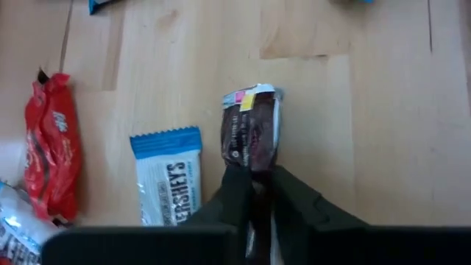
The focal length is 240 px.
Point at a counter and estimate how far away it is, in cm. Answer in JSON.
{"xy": [353, 147], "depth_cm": 9.6}
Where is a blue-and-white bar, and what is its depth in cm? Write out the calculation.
Location: (169, 180)
Edges: (137, 182), (200, 173)
Size in pixels = sqrt((200 - 137)^2 + (182 - 173)^2) = 64 px
Real size: about 2.7 cm
Distance = focal length * real size / size in pixels = 240 * 2.7 / 64 = 10.1 cm
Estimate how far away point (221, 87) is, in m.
0.113
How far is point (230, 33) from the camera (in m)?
0.115
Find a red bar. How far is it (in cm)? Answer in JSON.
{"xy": [51, 154], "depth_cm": 11.8}
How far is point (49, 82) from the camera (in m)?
0.129
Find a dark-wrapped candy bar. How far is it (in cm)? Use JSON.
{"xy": [251, 129], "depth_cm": 9.5}
